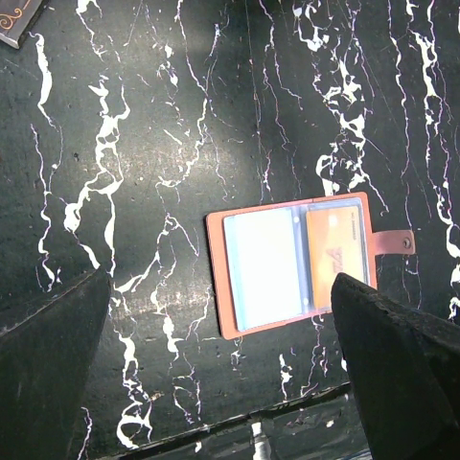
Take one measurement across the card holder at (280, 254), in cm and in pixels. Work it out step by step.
True span ~ 17.5 cm
Opposite edges: (214, 277), (414, 248)
Apparent span = sqrt((414 - 214)**2 + (277 - 248)**2) = 202 px
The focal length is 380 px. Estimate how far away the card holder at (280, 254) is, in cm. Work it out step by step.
Depth = focal length * true span / apparent span = 380 * 17.5 / 202 = 32.9 cm
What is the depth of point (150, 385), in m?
0.294
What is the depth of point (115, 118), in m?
0.279
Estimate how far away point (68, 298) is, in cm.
11.2
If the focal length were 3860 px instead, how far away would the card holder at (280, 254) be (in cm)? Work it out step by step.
Depth = focal length * true span / apparent span = 3860 * 17.5 / 202 = 334.4 cm
